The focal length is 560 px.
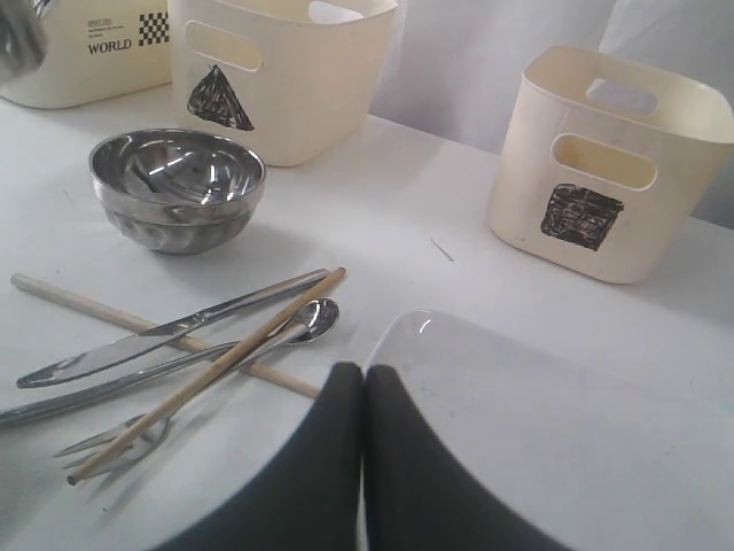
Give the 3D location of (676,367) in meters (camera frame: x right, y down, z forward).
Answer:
(0.227, 0.085, 0.417)

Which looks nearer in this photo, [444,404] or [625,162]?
[444,404]

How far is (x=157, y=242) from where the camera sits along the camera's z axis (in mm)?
391

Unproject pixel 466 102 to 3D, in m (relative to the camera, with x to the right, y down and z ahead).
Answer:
(0.133, -0.196, 0.751)

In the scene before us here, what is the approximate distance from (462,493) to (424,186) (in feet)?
1.78

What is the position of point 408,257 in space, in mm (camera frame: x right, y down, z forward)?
(37, 6, 483)

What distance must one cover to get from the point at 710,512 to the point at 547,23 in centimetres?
54.5

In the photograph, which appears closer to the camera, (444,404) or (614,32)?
(444,404)

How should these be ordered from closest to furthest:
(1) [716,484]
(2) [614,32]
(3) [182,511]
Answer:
(3) [182,511] < (1) [716,484] < (2) [614,32]

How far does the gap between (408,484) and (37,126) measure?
24.49 inches

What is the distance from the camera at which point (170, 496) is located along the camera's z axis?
275mm

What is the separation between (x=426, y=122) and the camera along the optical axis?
0.79 m

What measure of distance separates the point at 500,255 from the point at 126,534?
1.191ft

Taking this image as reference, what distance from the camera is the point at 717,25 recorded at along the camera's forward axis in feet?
2.00

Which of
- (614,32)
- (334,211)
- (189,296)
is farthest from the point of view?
(614,32)

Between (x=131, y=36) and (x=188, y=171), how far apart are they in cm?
25.5

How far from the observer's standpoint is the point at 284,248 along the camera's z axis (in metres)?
0.47

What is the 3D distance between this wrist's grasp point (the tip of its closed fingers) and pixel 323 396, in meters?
0.02

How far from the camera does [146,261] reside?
422 mm

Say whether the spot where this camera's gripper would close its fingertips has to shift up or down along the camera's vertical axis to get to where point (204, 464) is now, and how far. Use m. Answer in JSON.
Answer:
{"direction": "down", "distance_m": 0.077}

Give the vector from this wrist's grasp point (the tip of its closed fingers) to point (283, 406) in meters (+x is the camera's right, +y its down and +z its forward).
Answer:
(-0.047, 0.059, 0.210)

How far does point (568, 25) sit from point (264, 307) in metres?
0.51

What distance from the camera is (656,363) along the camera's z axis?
1.369 feet

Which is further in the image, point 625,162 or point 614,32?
point 614,32

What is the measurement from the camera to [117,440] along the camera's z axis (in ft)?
0.93

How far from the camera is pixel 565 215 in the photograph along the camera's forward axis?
46.8 centimetres

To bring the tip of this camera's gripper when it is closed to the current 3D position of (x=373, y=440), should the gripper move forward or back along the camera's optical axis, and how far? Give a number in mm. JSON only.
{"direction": "back", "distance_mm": 31}
